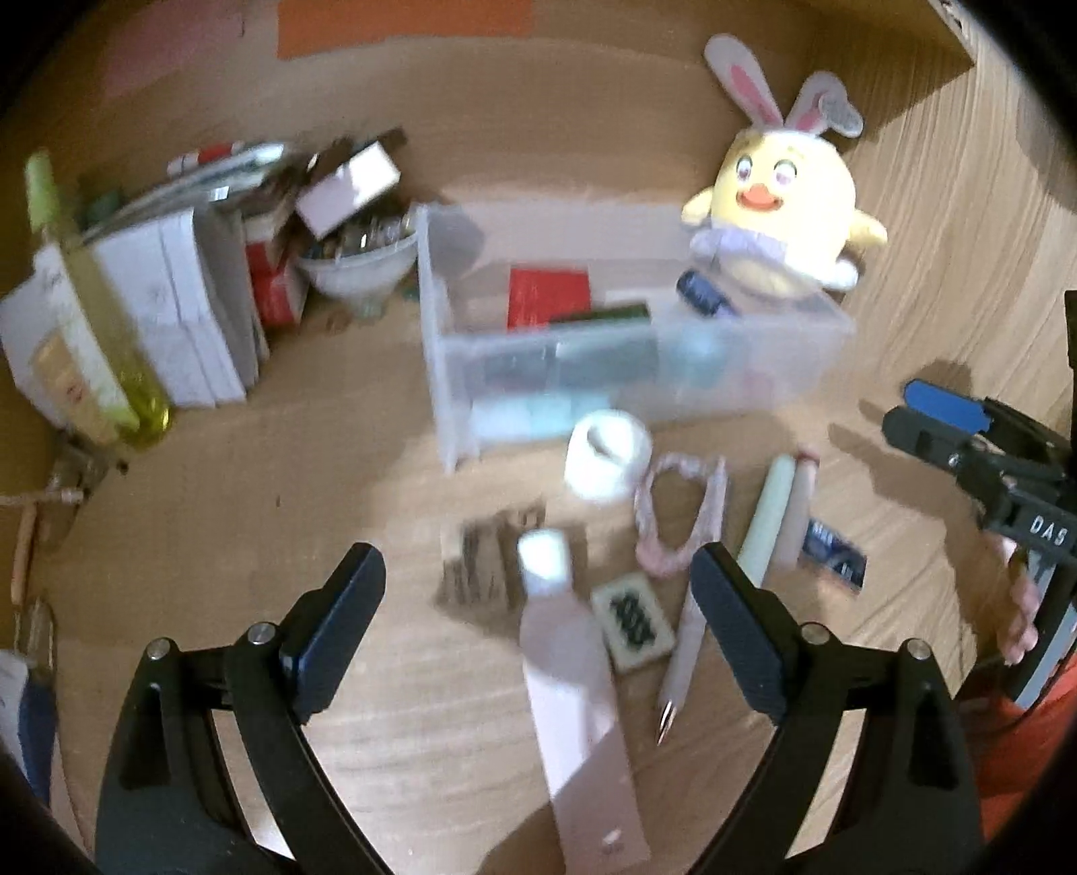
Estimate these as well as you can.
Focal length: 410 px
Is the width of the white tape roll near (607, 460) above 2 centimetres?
yes
